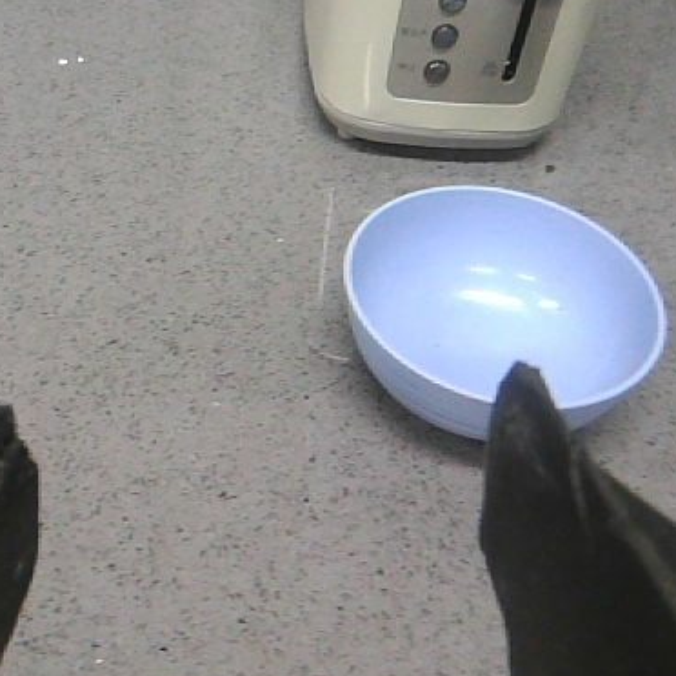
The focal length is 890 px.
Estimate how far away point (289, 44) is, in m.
0.62
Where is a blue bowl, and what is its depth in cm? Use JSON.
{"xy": [504, 304], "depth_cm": 42.9}
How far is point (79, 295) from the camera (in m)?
0.43
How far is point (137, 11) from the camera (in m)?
0.64
